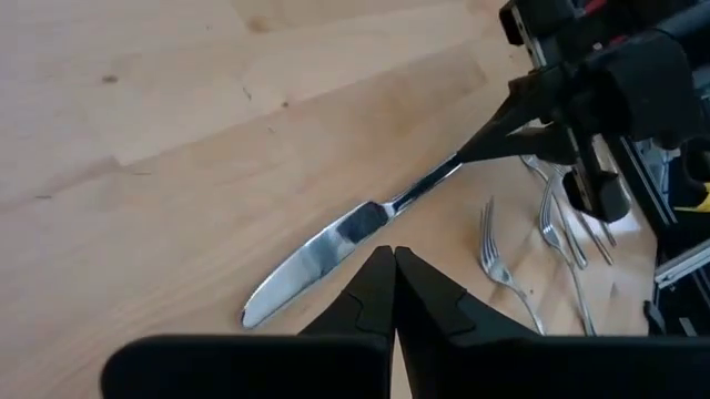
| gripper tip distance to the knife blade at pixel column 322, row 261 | 0.09 meters |
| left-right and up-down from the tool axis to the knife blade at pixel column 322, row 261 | 0.03 meters to the left and 0.04 meters down |
